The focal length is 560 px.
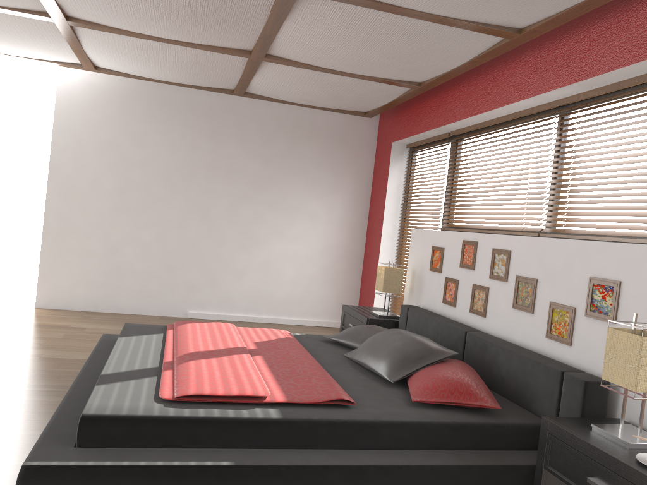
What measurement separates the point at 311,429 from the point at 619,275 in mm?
1588

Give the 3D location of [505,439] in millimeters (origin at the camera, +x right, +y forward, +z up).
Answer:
(843, 2591, -910)

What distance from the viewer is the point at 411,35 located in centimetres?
342

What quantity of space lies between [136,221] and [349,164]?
2393 mm

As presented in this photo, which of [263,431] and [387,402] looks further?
[387,402]

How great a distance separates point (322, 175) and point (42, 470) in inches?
186

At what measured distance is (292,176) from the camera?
20.4 feet

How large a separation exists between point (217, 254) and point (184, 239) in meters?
0.38

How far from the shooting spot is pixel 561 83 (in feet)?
10.9

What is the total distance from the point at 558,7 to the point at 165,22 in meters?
2.35

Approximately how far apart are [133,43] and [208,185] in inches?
76.7

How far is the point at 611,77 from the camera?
3048mm

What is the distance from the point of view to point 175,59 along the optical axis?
4502 mm

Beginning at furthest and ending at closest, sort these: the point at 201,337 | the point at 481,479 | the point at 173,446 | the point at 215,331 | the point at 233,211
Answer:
the point at 233,211 → the point at 215,331 → the point at 201,337 → the point at 481,479 → the point at 173,446

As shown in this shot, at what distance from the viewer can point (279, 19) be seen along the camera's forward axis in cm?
344

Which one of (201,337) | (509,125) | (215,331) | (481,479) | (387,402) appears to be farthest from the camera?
(509,125)

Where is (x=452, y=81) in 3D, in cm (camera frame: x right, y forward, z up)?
(109, 472, 136)

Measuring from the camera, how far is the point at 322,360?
3.42m

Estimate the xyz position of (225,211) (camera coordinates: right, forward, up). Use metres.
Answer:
(-1.06, 6.05, 0.33)

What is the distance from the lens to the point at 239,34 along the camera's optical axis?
3.79 metres

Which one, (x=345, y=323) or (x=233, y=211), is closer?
(x=345, y=323)

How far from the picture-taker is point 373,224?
6.28 m

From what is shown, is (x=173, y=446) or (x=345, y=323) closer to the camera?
(x=173, y=446)
